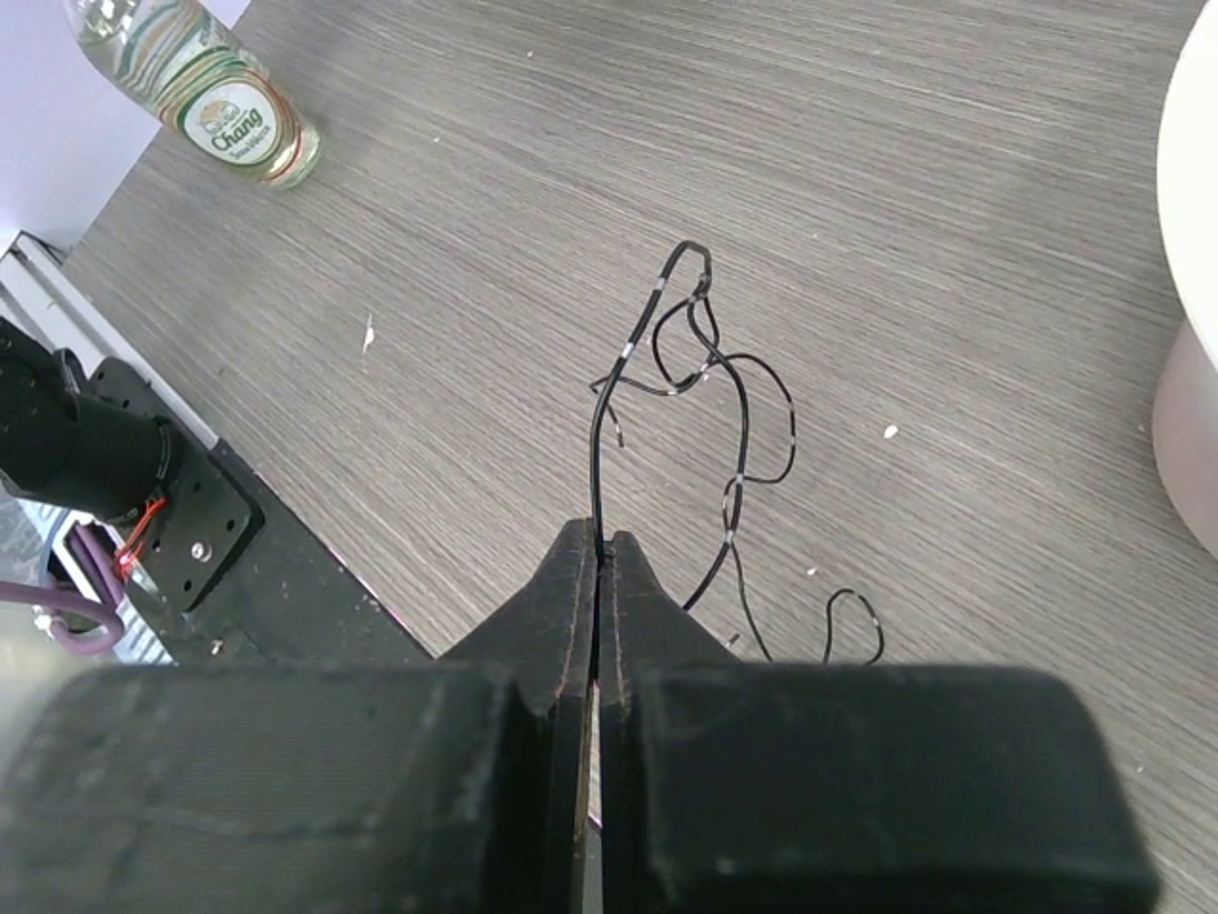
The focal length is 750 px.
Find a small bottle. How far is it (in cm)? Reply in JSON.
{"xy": [166, 52], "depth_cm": 38.8}
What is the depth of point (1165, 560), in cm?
24.0
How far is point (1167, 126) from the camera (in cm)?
13.9
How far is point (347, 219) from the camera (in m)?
0.447
